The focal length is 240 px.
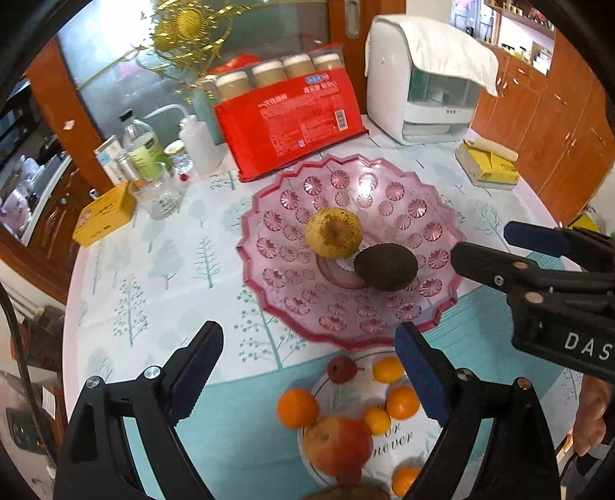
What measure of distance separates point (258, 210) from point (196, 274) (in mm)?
136

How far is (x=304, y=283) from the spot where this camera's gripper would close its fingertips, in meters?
0.157

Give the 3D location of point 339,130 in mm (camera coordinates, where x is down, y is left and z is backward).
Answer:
(-258, -66, -414)

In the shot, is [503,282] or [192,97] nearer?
[503,282]

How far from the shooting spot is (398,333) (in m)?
0.107

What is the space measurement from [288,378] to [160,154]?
494 mm

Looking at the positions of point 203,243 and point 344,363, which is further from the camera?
point 203,243

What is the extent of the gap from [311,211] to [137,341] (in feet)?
1.105

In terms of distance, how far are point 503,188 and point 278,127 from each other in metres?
0.495

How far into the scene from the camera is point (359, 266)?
27.9cm

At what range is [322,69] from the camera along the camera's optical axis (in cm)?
34.0

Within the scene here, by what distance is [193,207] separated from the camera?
1.313ft

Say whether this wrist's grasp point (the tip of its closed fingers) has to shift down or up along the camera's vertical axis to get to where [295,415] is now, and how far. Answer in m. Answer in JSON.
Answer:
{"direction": "down", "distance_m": 0.121}

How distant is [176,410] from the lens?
0.061 m

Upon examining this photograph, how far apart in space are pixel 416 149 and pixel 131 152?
613 mm

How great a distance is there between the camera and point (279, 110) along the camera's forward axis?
0.340 meters

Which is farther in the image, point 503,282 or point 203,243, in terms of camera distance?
point 203,243

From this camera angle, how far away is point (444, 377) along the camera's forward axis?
6.6 cm

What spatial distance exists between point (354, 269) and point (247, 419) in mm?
227

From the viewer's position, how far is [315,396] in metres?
0.237

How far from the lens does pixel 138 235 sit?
1.258 feet

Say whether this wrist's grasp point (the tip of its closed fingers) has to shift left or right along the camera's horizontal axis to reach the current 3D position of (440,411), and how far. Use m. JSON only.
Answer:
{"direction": "right", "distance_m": 0.046}

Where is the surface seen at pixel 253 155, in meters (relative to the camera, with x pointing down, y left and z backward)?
(-0.179, 0.090, -0.370)

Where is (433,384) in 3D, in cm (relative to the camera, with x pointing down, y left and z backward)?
(4.5, -4.6, -6.8)

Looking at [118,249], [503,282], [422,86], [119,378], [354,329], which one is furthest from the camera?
[118,249]

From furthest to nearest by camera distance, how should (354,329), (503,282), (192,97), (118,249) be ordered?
(192,97), (118,249), (354,329), (503,282)

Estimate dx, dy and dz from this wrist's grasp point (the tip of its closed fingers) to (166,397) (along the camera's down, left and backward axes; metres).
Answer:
(0.012, 0.047, 0.070)
